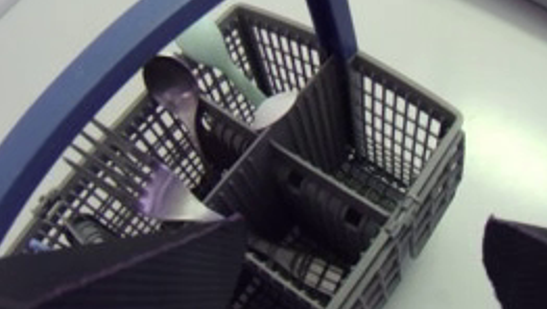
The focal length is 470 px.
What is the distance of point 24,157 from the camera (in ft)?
0.38

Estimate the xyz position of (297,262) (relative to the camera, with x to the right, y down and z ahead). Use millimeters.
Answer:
(13, 65, 280)

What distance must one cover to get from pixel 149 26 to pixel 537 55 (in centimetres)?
33.9

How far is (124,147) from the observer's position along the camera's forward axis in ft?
0.78

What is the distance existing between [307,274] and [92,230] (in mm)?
128

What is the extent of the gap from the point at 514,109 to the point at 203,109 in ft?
0.77

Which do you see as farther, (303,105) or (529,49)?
(529,49)

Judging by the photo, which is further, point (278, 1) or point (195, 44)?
point (278, 1)

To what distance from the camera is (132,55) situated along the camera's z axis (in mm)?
127

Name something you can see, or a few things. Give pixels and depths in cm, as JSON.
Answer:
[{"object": "blue handle", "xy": [134, 42], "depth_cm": 12.7}, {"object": "cutlery basket", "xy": [395, 157], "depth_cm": 28.4}]

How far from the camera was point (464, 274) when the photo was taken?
11.06 inches

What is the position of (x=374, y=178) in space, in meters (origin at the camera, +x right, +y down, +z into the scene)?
(0.067, 0.016, 0.311)

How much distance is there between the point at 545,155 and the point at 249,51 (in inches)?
8.80

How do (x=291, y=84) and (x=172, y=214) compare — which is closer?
(x=172, y=214)

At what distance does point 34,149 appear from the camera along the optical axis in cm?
11.7

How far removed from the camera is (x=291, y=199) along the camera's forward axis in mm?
259

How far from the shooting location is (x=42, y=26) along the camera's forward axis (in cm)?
49.7

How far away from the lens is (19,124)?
0.402ft
